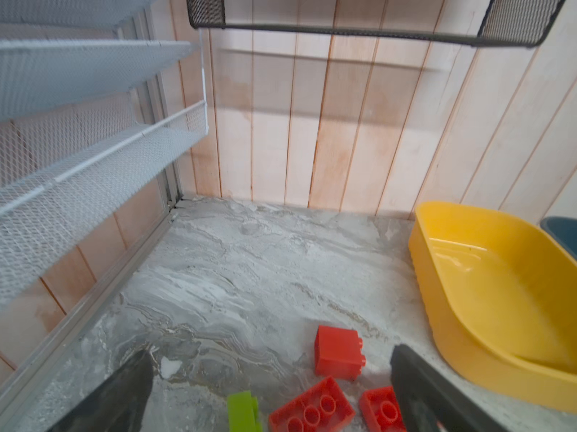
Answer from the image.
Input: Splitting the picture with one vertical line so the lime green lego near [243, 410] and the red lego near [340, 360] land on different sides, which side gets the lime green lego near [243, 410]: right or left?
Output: Left
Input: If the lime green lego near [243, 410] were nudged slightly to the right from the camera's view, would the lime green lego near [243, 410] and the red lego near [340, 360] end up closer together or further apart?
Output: Closer together
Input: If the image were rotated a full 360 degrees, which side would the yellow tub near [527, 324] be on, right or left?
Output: Right
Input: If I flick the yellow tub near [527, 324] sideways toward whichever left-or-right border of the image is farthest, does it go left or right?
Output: Left
